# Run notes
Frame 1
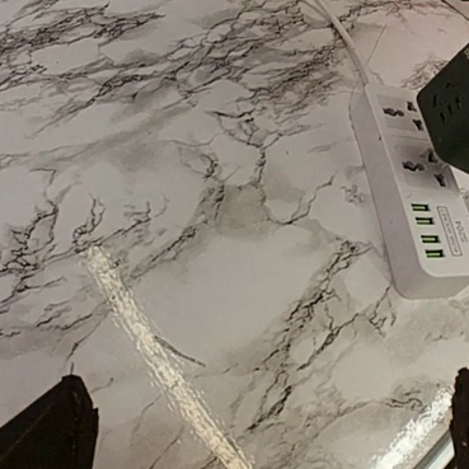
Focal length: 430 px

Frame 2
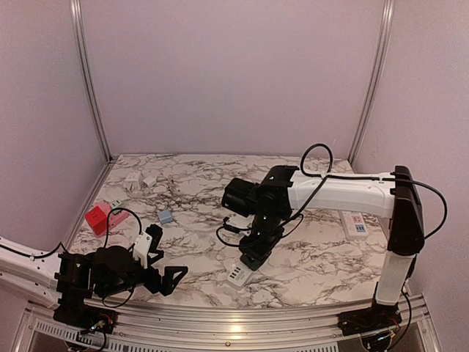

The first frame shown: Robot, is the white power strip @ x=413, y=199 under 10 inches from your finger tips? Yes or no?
Yes.
